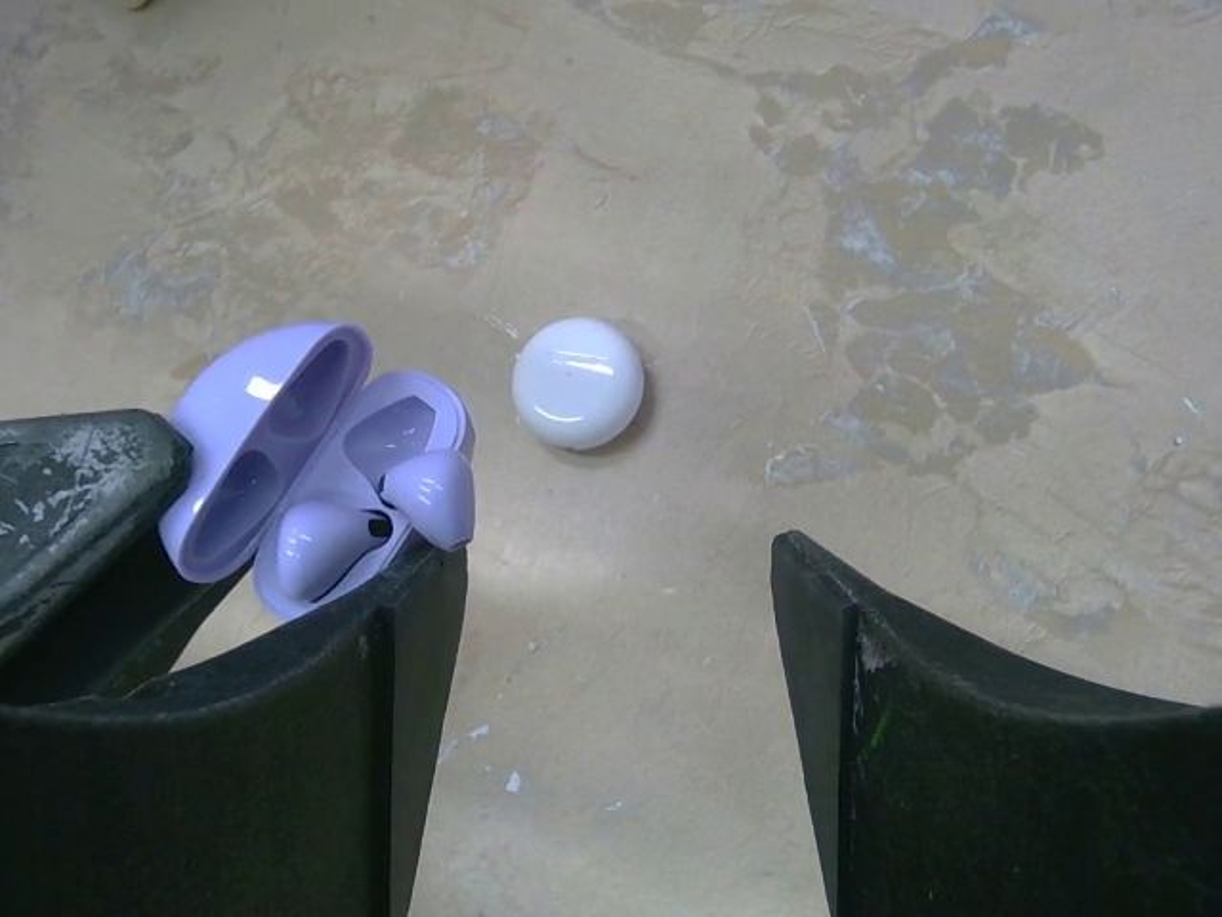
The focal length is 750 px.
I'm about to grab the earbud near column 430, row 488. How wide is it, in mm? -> 14 mm
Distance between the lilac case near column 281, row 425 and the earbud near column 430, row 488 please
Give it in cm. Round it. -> 3 cm
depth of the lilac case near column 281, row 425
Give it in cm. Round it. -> 12 cm
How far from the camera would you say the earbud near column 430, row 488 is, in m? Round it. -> 0.11 m
